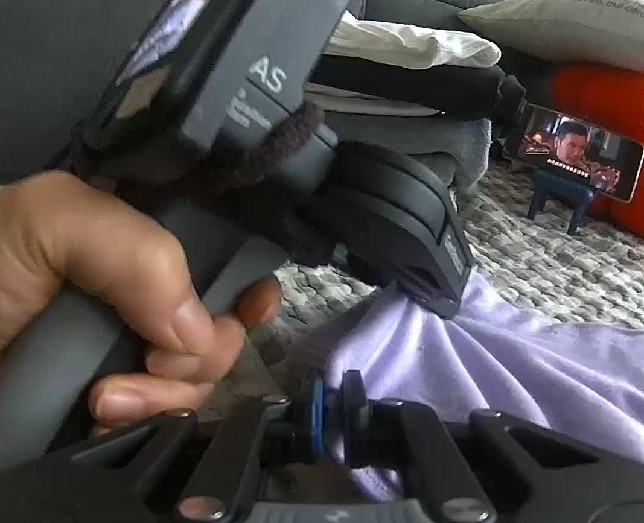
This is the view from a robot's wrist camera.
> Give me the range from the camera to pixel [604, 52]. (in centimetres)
Approx. 46.8 centimetres
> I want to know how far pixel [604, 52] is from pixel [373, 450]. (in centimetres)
Approx. 61.8 centimetres
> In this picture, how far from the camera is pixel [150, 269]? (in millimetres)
Approx. 103 millimetres
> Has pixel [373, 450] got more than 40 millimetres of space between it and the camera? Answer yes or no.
Yes
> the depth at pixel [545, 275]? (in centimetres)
Approx. 35.5 centimetres
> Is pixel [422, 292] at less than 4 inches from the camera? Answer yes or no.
No
